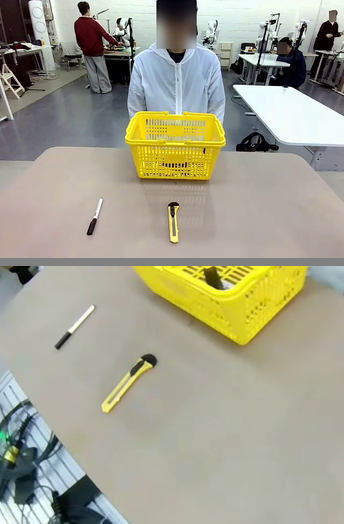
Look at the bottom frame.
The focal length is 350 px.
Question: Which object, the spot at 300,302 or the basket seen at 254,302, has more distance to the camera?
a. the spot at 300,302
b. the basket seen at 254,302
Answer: a

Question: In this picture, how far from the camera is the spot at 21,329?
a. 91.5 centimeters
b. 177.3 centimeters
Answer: a

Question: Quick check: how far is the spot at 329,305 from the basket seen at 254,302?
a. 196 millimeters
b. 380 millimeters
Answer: a

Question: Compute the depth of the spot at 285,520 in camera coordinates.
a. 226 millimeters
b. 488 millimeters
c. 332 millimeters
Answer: b

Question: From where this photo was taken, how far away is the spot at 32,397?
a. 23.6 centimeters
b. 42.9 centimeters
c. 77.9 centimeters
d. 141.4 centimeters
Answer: c

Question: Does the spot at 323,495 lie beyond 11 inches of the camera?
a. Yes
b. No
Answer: a

